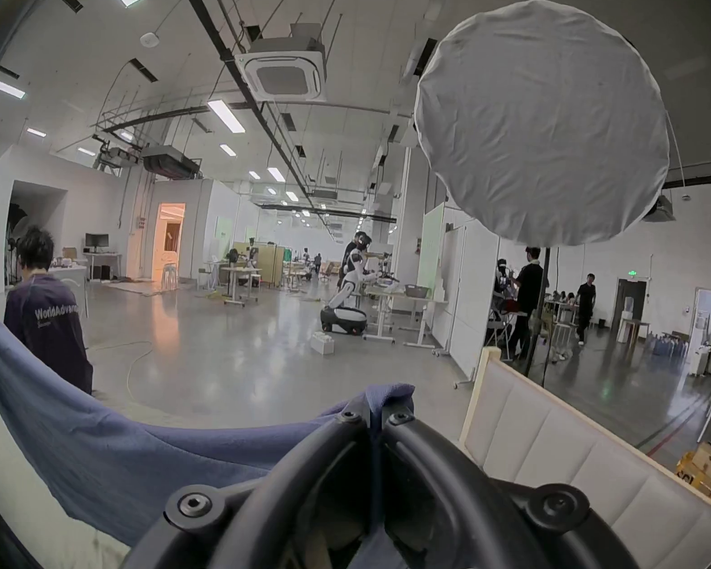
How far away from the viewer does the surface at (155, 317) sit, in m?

3.345 meters

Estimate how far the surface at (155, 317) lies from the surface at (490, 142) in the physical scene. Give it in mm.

4659 millimeters

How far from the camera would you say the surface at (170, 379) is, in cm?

182.0 centimeters

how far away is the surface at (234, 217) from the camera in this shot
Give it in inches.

273.7 inches

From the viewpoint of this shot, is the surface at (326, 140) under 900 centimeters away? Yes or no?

yes

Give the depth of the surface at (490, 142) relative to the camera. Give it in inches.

25.0 inches

